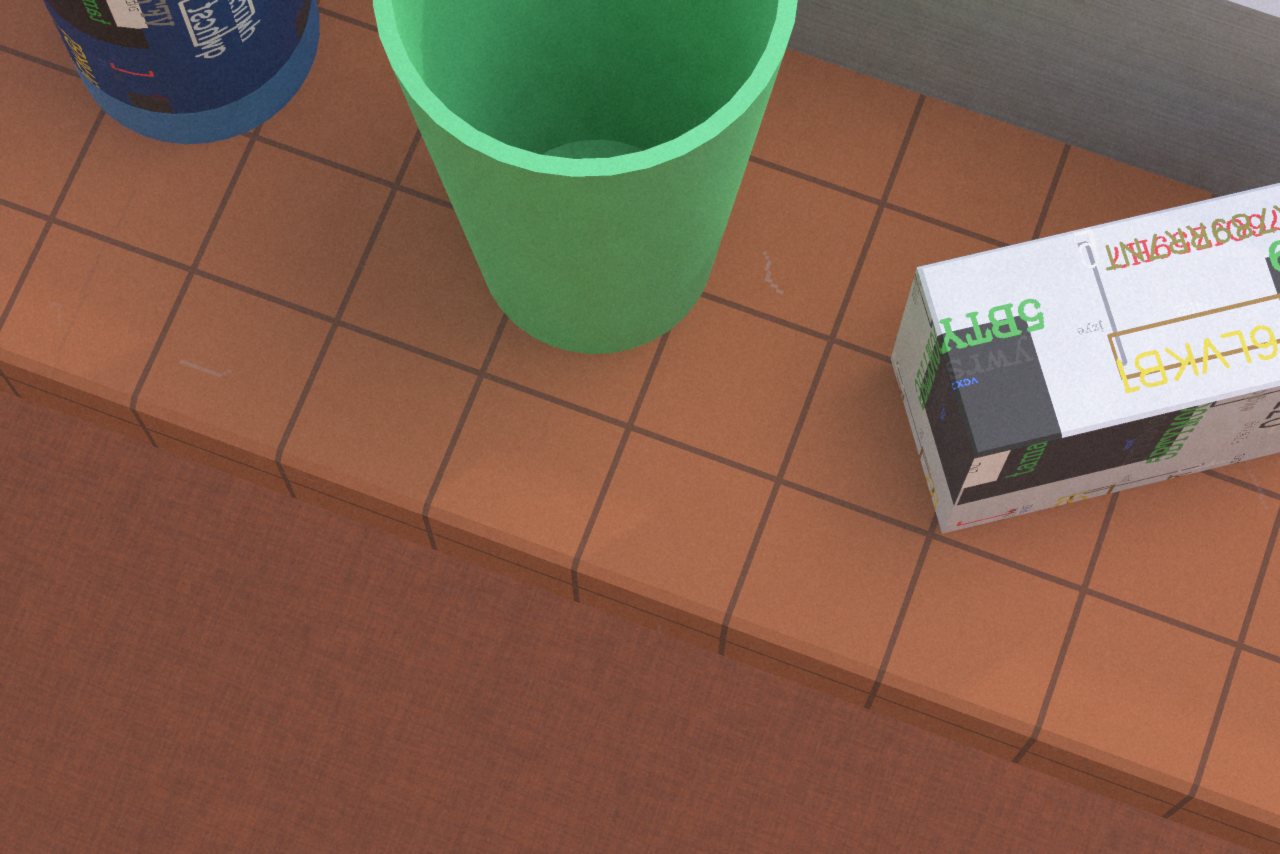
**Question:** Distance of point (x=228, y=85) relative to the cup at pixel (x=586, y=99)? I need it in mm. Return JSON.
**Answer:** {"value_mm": 71}

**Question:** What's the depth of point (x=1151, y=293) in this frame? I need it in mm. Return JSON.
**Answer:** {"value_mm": 455}

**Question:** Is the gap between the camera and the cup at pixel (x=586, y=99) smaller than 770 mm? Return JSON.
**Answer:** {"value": true}

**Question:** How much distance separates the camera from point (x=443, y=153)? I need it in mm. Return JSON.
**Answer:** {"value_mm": 416}

